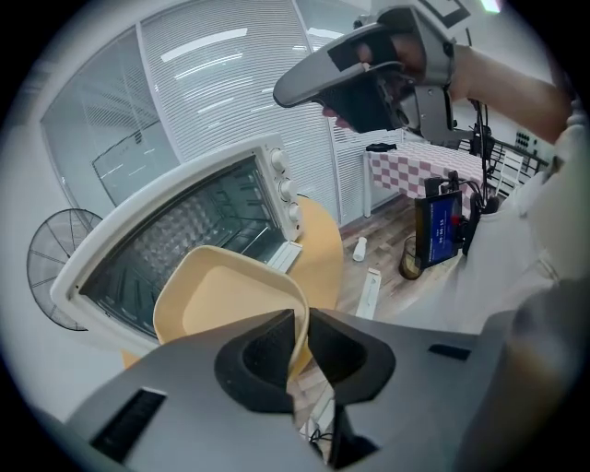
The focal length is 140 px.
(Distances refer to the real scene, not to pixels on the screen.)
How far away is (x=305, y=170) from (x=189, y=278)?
3.621ft

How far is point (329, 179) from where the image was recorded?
1.192m

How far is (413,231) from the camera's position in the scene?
1207 millimetres

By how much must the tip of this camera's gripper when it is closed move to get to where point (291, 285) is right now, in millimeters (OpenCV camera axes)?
(-12, -11, 7)

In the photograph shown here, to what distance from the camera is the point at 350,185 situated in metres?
1.314

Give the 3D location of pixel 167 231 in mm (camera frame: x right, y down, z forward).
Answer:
(-341, -12, 287)

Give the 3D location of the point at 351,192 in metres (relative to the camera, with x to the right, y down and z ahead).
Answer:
(0.572, -0.465, 1.360)

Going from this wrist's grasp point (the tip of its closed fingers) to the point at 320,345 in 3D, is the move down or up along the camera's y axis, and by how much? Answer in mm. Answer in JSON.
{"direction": "down", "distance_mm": 26}

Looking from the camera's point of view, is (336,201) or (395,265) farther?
(336,201)

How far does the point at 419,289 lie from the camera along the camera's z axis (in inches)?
31.12

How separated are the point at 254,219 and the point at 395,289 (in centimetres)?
107.3

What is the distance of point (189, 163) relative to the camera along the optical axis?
0.130 m

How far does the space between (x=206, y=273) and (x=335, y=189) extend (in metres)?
1.317

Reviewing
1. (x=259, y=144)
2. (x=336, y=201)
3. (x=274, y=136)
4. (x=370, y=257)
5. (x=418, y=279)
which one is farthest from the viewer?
(x=336, y=201)

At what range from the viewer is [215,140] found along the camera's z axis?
0.693 m

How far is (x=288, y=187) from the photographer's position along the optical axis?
280 millimetres

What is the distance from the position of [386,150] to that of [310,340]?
149.6cm

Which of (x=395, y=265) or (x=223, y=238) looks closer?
(x=223, y=238)

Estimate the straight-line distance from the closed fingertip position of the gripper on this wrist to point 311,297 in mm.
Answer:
165

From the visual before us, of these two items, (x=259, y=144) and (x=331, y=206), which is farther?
(x=331, y=206)

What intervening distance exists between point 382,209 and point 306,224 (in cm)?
159.9

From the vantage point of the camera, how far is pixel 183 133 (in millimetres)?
582

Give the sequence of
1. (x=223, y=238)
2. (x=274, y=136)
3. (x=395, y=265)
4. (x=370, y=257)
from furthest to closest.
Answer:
(x=370, y=257), (x=395, y=265), (x=223, y=238), (x=274, y=136)

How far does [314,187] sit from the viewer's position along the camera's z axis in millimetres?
1174

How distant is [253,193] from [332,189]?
3.672 ft

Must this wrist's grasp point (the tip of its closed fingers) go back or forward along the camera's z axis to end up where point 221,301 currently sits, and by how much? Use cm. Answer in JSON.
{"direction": "forward", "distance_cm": 3.2}

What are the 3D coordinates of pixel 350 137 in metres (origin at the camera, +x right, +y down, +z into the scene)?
(0.482, -0.886, 1.043)
